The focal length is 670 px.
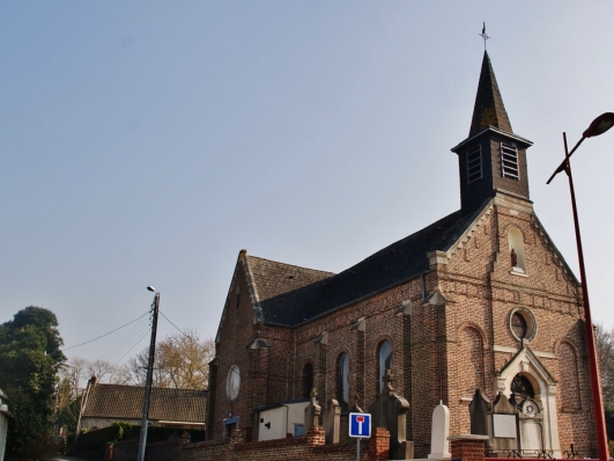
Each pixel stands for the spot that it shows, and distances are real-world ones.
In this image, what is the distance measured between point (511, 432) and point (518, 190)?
1129 centimetres

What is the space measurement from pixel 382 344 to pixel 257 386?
24.3 feet

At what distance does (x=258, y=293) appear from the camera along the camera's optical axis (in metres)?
33.6

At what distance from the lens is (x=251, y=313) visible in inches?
1296

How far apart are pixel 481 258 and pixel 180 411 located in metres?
37.2

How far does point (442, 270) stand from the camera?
76.2 ft

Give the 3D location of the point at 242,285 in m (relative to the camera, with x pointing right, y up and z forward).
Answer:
(-3.39, -2.88, 35.30)

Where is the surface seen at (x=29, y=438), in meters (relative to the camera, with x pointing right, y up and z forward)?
(-12.81, -9.59, 31.32)

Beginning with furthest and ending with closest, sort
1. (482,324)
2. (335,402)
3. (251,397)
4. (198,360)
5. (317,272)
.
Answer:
(198,360) > (317,272) > (251,397) > (482,324) > (335,402)

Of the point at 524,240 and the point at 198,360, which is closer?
the point at 524,240

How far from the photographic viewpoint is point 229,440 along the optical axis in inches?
976

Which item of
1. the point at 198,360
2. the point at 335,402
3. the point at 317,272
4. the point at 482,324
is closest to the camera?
the point at 335,402

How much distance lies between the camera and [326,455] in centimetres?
1823

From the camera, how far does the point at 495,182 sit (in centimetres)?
2631

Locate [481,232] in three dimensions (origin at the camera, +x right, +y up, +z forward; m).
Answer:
(6.49, -0.07, 24.82)

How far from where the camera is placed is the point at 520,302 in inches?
966

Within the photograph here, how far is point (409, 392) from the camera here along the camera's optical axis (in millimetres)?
22991

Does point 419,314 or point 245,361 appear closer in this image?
point 419,314

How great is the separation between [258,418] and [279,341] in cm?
390

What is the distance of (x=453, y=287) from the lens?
23.3 m

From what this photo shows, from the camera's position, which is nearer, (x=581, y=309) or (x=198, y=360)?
(x=581, y=309)

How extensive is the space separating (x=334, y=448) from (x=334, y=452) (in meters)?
0.09

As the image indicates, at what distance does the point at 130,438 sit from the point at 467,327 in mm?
27518
